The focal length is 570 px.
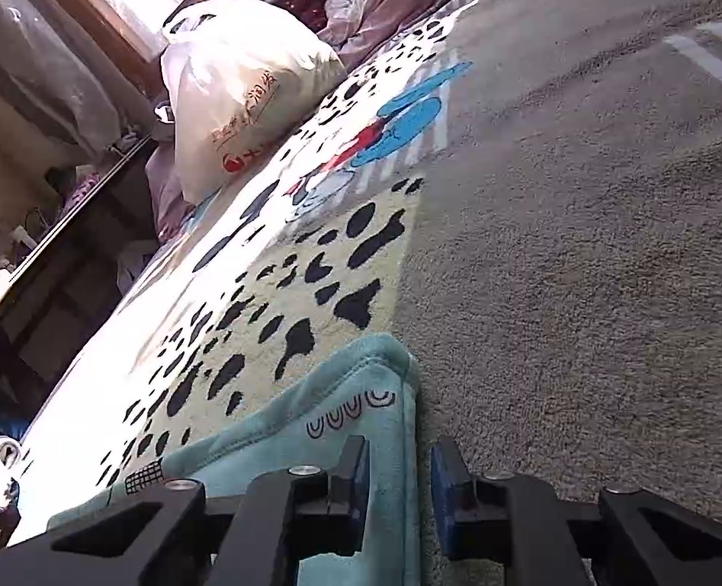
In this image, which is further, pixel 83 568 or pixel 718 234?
pixel 718 234

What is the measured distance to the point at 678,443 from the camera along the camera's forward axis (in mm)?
121

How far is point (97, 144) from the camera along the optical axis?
1.668m

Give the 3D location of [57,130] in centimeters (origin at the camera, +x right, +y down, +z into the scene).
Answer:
(-104.2, -55.9, 169.3)

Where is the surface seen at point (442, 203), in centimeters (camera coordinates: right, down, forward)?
(4.5, -5.0, 31.0)

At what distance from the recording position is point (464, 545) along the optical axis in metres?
0.086

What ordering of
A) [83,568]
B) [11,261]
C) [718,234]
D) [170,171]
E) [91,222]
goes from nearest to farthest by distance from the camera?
[83,568], [718,234], [170,171], [11,261], [91,222]

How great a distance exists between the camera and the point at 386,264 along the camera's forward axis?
29.6 centimetres

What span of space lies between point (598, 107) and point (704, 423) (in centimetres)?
20.1

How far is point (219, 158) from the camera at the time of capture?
3.180 feet

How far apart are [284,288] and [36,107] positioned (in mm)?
1767

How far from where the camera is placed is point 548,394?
0.163 metres

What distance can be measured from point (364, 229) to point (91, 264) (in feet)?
6.757

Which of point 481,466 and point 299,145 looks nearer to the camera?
point 481,466

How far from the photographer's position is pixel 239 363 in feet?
1.068

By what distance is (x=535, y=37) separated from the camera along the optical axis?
0.430 metres

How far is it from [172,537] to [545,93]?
0.332m

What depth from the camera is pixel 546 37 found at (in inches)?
16.13

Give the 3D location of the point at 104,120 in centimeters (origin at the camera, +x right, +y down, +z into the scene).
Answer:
(-83.6, -56.0, 165.3)

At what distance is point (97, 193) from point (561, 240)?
1.649 m

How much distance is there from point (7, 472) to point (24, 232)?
55.02 inches

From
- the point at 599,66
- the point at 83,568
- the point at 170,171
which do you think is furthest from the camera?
the point at 170,171

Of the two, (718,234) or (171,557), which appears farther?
(718,234)
